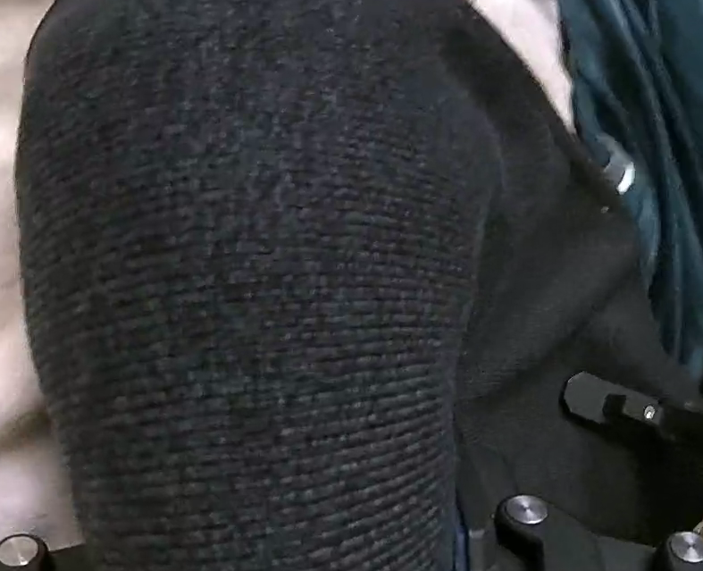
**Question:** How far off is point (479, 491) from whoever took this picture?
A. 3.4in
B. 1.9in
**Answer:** A

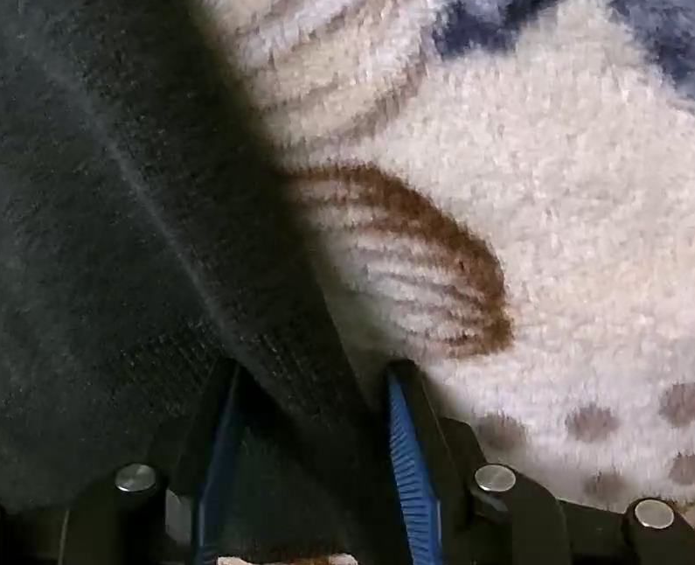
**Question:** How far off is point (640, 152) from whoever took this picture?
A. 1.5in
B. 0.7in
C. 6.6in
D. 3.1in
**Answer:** D

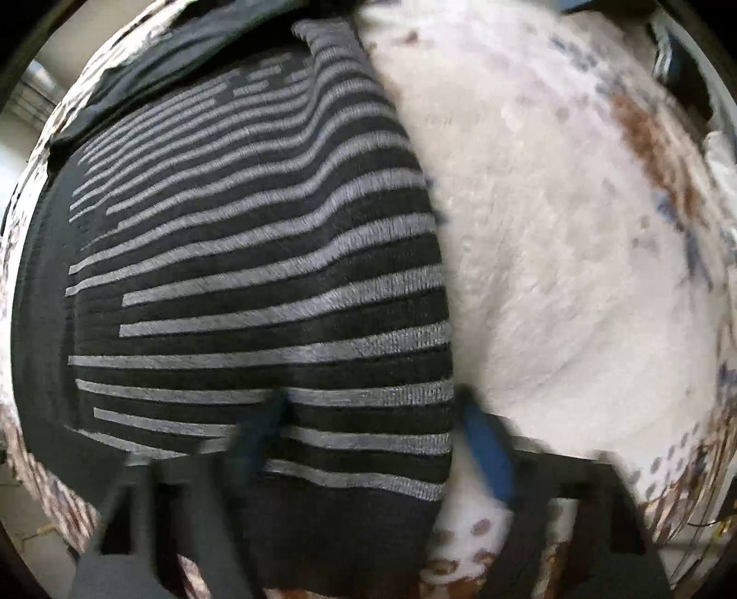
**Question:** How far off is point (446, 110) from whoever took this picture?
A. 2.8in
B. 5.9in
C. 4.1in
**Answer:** B

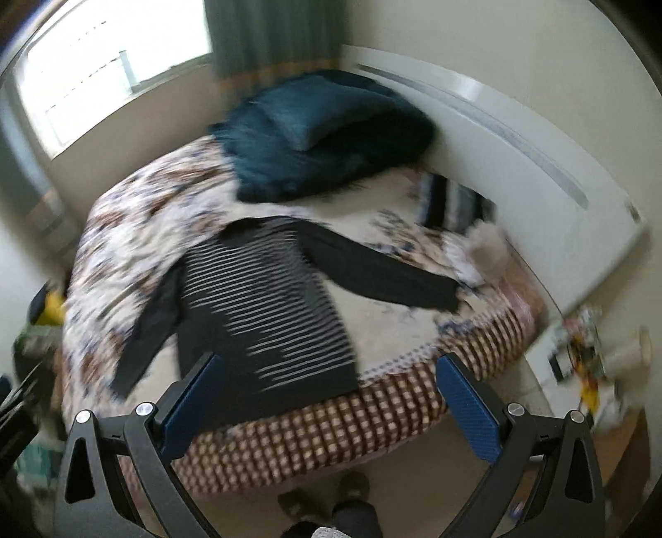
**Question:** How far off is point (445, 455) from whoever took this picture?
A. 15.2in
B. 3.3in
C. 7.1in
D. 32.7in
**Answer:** D

